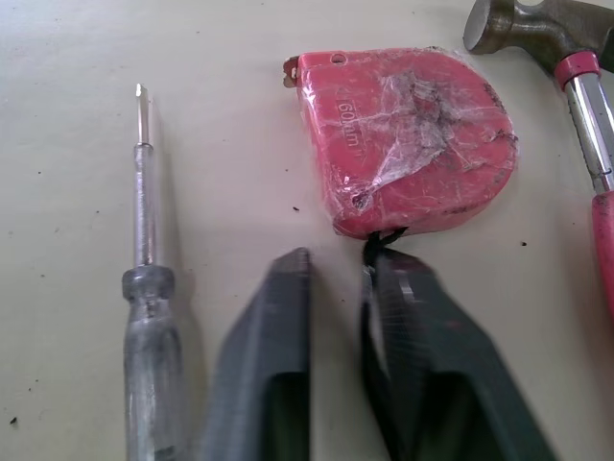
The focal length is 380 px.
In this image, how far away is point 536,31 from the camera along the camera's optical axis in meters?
0.124

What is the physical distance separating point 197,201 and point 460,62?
88 mm

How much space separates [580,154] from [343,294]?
93 millimetres

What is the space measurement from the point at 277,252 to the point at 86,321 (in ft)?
0.163

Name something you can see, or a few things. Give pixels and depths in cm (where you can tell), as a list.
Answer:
- clear-handled screwdriver (144, 288)
- red plastic-wrapped tape measure (409, 140): 9.9 cm
- pink-handled hammer (577, 85): 12.3 cm

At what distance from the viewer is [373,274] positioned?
9.9 cm

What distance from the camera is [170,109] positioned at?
0.379 ft

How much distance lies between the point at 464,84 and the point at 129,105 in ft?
0.332

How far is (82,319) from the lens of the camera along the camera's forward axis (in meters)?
0.091

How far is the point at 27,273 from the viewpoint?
0.309 ft

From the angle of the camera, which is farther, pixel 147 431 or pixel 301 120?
pixel 301 120

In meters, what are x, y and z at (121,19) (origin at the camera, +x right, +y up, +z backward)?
(-0.064, 0.073, -0.128)

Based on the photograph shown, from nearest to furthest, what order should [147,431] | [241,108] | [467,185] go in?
[147,431]
[467,185]
[241,108]

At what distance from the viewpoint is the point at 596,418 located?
9.3cm

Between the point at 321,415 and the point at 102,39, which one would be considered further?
the point at 102,39

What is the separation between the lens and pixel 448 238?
0.352ft

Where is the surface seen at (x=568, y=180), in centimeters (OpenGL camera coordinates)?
(8.2, 1.7, -11.8)

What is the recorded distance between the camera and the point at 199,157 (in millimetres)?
110
